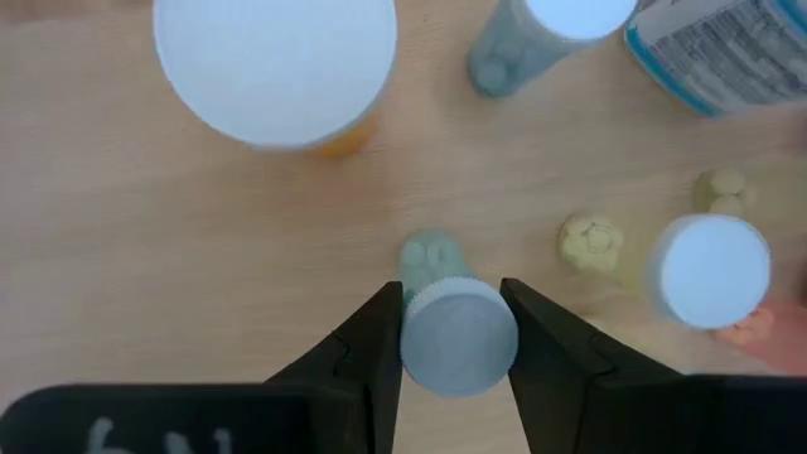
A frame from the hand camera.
**Work out how far the gripper fingertips are from the wide white cap at (460, 328). I need it in centimeters. A rough figure will do. Return JSON.**
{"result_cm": 3}

